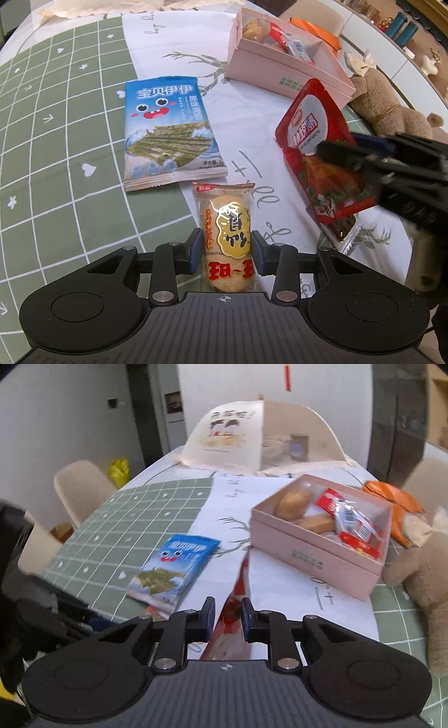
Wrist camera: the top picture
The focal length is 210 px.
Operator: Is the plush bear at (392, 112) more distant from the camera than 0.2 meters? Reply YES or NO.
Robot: YES
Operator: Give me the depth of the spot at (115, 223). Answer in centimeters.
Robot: approximately 15.6 centimeters
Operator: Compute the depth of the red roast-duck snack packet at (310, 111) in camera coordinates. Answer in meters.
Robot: approximately 0.176 meters
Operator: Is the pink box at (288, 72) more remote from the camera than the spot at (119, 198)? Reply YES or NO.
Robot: YES
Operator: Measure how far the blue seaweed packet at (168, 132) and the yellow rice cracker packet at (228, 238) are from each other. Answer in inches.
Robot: approximately 4.5 inches
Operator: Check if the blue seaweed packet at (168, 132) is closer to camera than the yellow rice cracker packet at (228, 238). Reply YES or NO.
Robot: NO
